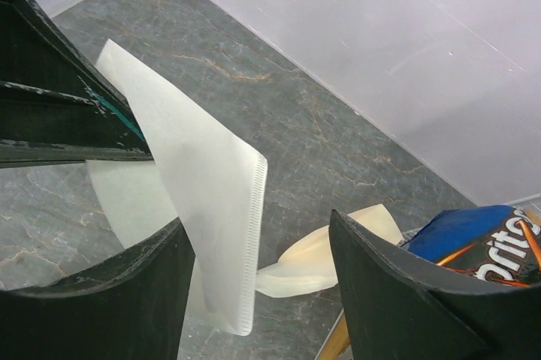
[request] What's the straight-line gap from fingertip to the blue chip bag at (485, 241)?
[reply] roughly 9.7 inches
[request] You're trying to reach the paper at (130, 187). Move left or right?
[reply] left
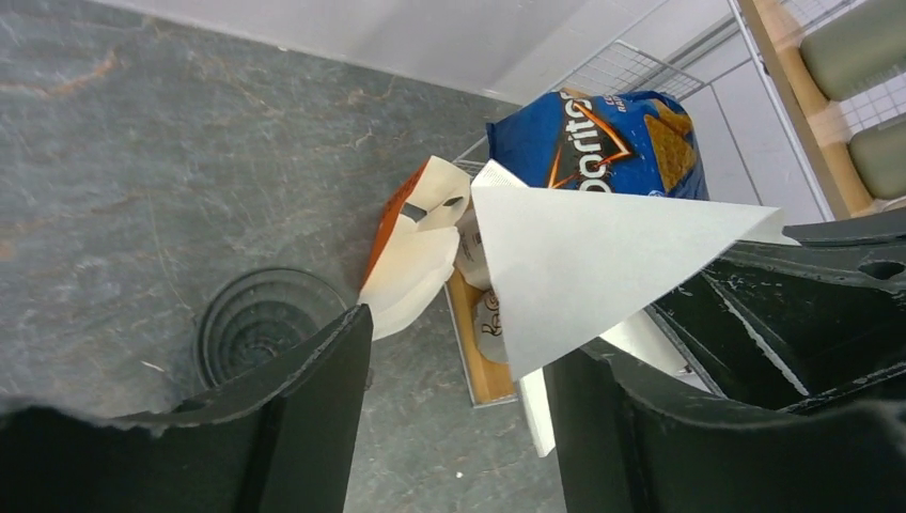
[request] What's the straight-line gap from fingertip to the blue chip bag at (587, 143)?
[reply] roughly 12.8 inches
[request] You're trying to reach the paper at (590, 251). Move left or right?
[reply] right
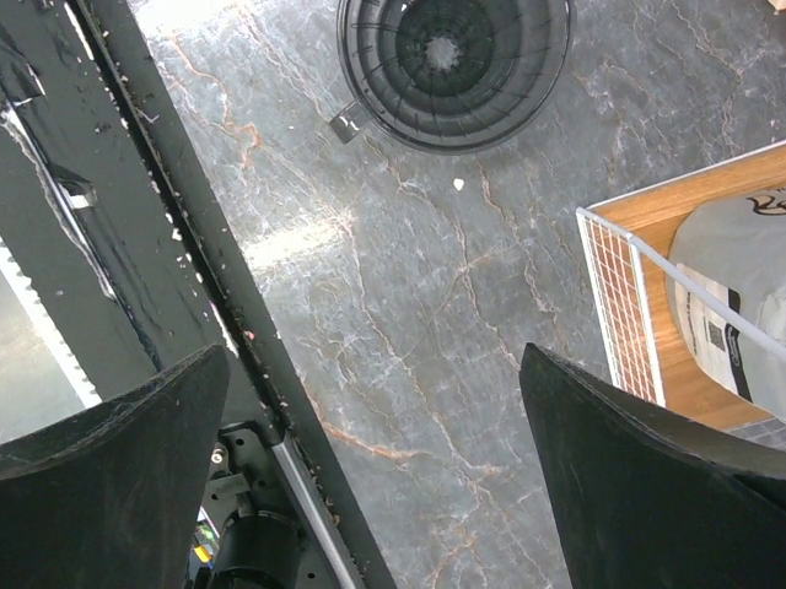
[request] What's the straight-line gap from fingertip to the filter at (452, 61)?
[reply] roughly 8.6 inches
